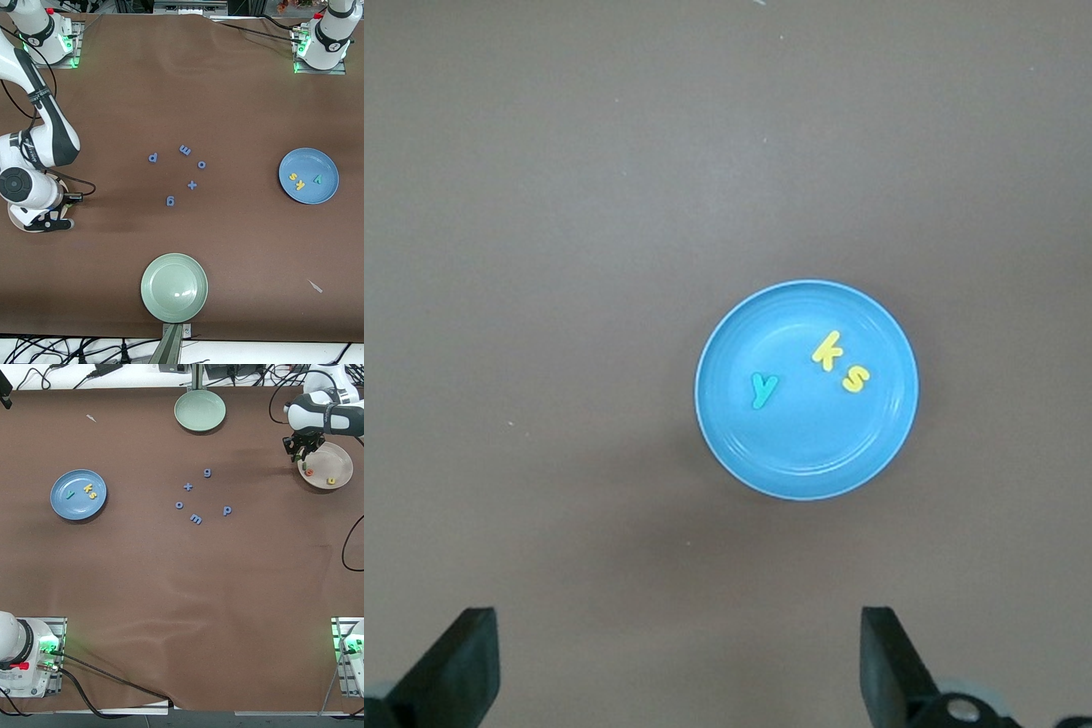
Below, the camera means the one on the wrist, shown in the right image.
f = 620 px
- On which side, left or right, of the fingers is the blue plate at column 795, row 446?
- Going by the photo, right.
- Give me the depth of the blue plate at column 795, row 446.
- It's 568 mm away.
